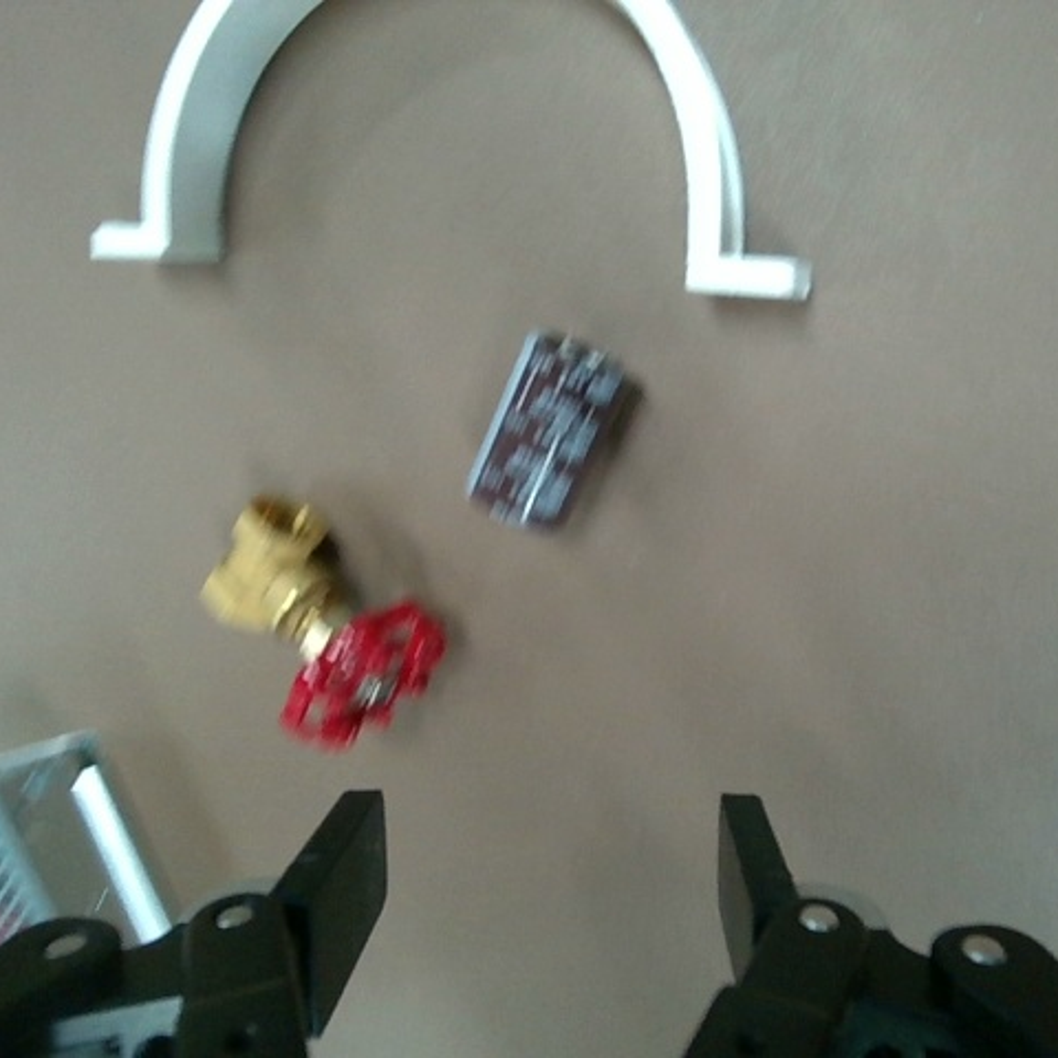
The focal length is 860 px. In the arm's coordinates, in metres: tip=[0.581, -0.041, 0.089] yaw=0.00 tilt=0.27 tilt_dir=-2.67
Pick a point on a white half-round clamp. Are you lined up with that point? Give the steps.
White half-round clamp: at (230, 42)
Spot straight below the gripper: (644, 681)
Error right in the image ~ -0.107 m
Error up in the image ~ 0.178 m
Image right, in the arm's axes = (cos(yaw), sin(yaw)) = (cos(0.00), sin(0.00)) = (1.000, 0.000)
Image up, in the arm's axes = (-sin(yaw), cos(yaw)) = (0.000, 1.000)
Move = error right * image right + error up * image up = -0.107 * (1.000, 0.000) + 0.178 * (0.000, 1.000) = (-0.107, 0.178) m
New position = tip + move = (0.581, -0.041) + (-0.107, 0.178) = (0.474, 0.137) m
Length of the move = sqrt((-0.107)**2 + 0.178**2) = 0.208 m
Lined up (within 0.02 m)? 0.208 >= 0.02, so no
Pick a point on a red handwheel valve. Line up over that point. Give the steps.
Red handwheel valve: at (378, 662)
Spot straight below the gripper: (644, 681)
Error right in the image ~ -0.065 m
Error up in the image ~ 0.016 m
Image right, in the arm's axes = (cos(yaw), sin(yaw)) = (cos(0.00), sin(0.00)) = (1.000, 0.000)
Image up, in the arm's axes = (-sin(yaw), cos(yaw)) = (0.000, 1.000)
Move = error right * image right + error up * image up = -0.065 * (1.000, 0.000) + 0.016 * (0.000, 1.000) = (-0.065, 0.016) m
New position = tip + move = (0.581, -0.041) + (-0.065, 0.016) = (0.516, -0.025) m
Length of the move = sqrt((-0.065)**2 + 0.016**2) = 0.067 m
Already lined up (within 0.02 m)? 0.067 >= 0.02, so no
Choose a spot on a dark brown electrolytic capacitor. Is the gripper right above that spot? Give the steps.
Dark brown electrolytic capacitor: at (567, 391)
Spot straight below the gripper: (644, 681)
Error right in the image ~ -0.016 m
Error up in the image ~ 0.086 m
Image right, in the arm's axes = (cos(yaw), sin(yaw)) = (cos(0.00), sin(0.00)) = (1.000, 0.000)
Image up, in the arm's axes = (-sin(yaw), cos(yaw)) = (0.000, 1.000)
Move = error right * image right + error up * image up = -0.016 * (1.000, 0.000) + 0.086 * (0.000, 1.000) = (-0.016, 0.086) m
New position = tip + move = (0.581, -0.041) + (-0.016, 0.086) = (0.565, 0.045) m
Length of the move = sqrt((-0.016)**2 + 0.086**2) = 0.087 m
Lined up (within 0.02 m)? 0.087 >= 0.02, so no
